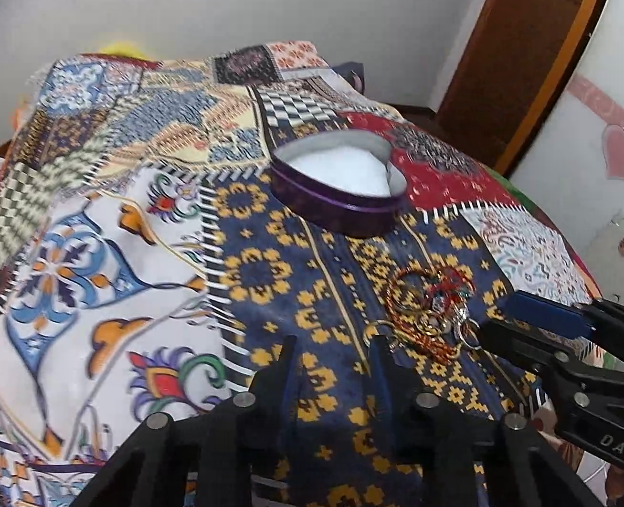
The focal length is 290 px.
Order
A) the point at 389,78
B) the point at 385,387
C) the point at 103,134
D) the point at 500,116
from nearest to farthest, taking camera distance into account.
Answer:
the point at 385,387 < the point at 103,134 < the point at 500,116 < the point at 389,78

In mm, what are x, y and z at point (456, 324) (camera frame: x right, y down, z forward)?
(83, 41, 152)

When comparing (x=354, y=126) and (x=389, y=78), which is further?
(x=389, y=78)

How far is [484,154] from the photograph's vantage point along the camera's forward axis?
1579 millimetres

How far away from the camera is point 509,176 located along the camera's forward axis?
1003 mm

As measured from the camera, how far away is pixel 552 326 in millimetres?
121

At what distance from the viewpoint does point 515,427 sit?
0.054m

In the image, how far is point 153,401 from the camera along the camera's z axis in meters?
0.089

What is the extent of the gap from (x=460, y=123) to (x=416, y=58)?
0.551 m

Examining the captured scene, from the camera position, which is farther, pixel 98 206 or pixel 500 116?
pixel 500 116

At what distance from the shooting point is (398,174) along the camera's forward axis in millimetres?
193

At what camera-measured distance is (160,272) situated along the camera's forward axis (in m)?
0.155

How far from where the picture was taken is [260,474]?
8.5cm

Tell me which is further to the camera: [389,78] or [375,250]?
[389,78]

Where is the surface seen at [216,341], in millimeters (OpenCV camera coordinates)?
(-43, 38, 120)

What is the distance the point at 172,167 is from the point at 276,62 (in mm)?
536

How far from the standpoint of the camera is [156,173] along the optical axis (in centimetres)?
19.4

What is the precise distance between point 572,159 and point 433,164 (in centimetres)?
95.9

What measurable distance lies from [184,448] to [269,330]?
86mm

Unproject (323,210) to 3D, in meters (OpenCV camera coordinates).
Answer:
(0.007, -0.028, 0.190)

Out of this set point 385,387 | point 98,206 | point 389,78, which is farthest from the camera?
point 389,78

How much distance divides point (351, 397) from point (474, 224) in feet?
0.541

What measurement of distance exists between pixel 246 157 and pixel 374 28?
1.594 meters
